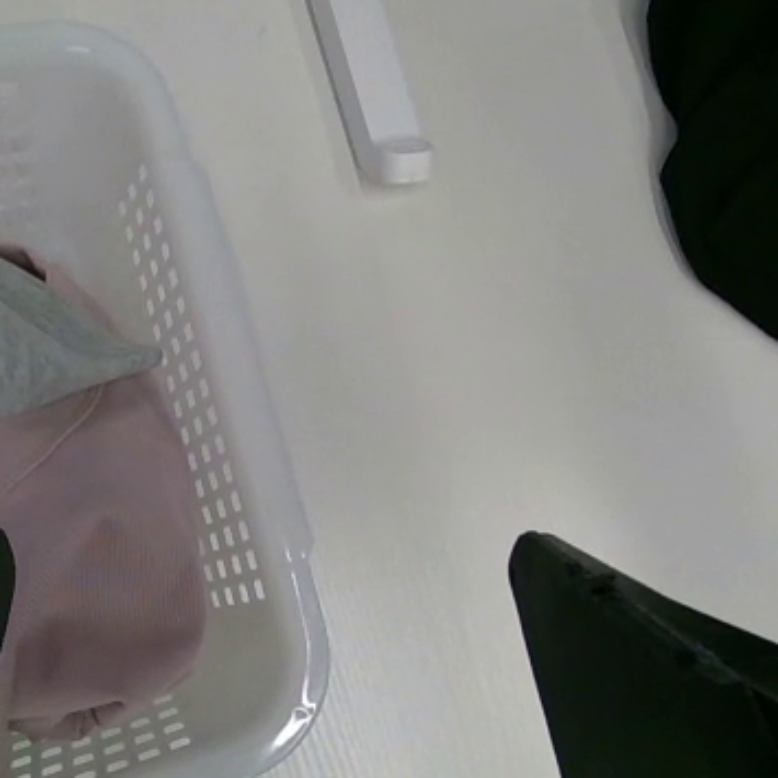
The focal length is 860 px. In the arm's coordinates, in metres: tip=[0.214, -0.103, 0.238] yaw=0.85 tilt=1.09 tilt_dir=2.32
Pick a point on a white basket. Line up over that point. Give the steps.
White basket: pixel (233, 408)
Where the gripper would land: (187, 580)
Gap right in the picture: about 0.012 m
Gap up in the picture: about 0.056 m
Picture right, in the arm's axes = (cos(yaw), sin(yaw)) = (cos(0.85), sin(0.85)) = (0.660, 0.751)
Picture up, in the arm's axes = (-sin(yaw), cos(yaw)) = (-0.751, 0.660)
Move = gap right * picture right + gap up * picture up = 0.012 * (0.660, 0.751) + 0.056 * (-0.751, 0.660) = (-0.034, 0.046) m
Target = tip + move = (0.214, -0.103) + (-0.034, 0.046) = (0.180, -0.057) m
Length of the move = sqrt((-0.034)^2 + 0.046^2) = 0.057 m
Lined up already (within 0.02 m)? 0.057 >= 0.02, so no
